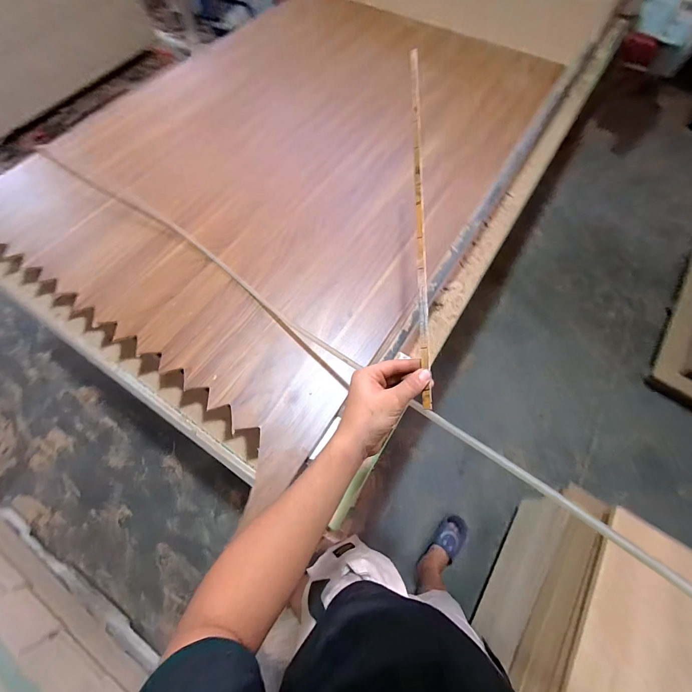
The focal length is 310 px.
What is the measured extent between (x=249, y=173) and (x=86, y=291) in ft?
1.85

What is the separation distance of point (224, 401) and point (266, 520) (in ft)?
1.15

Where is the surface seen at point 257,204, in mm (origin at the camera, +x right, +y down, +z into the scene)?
(-261, -417, 923)

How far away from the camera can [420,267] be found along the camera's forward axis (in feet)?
1.52

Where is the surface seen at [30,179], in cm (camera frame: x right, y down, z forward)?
(-91.8, -48.5, 91.6)

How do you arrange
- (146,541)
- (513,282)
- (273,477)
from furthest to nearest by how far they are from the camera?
(513,282) → (146,541) → (273,477)

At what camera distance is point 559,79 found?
1.17m

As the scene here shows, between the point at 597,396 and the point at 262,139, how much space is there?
185.8 centimetres

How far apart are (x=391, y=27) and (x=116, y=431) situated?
2.02m

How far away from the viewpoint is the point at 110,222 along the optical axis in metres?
0.86

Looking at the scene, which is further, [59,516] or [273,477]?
[59,516]

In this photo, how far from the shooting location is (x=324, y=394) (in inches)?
25.63

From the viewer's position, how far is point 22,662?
0.84 meters

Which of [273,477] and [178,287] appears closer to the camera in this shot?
[273,477]

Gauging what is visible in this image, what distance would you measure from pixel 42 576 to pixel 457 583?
151.5 cm

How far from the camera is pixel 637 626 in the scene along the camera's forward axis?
0.67m

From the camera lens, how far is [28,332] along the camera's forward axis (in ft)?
5.50

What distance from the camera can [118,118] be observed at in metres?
1.04

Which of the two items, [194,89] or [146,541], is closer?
[194,89]

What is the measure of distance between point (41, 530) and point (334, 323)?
64.32 inches

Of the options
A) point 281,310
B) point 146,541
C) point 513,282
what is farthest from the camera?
point 513,282

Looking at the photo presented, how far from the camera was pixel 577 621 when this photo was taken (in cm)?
72.0

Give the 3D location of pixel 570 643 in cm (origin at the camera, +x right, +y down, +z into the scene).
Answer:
(50.6, 67.1, 71.0)
